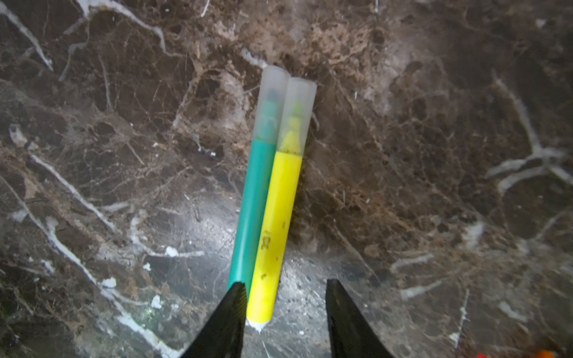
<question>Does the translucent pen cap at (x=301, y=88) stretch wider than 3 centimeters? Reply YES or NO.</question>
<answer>NO</answer>
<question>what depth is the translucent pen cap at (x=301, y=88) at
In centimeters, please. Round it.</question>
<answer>10 centimeters</answer>
